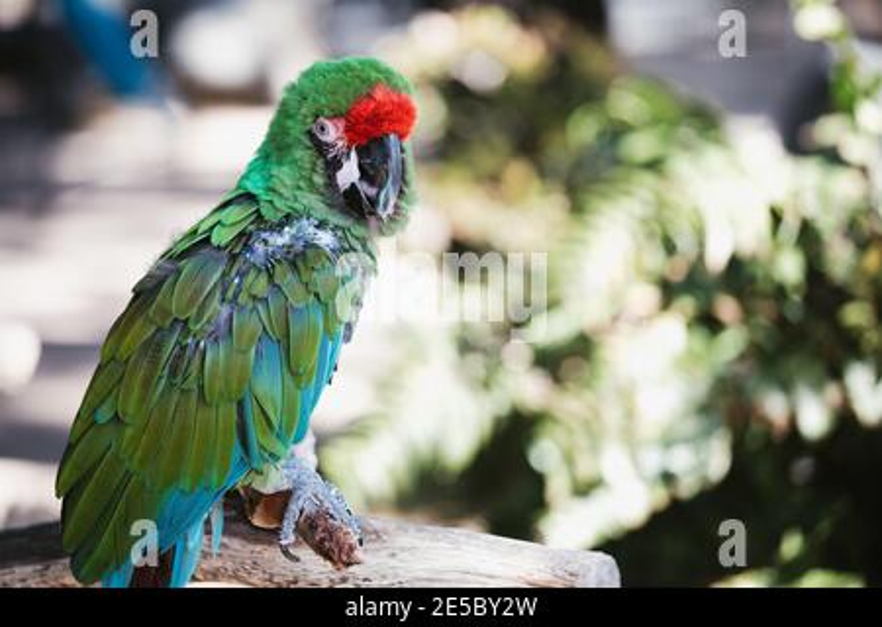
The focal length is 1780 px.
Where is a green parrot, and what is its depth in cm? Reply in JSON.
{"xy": [240, 334], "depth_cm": 121.1}
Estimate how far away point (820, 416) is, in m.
1.622
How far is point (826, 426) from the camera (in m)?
1.630
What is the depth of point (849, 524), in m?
1.618
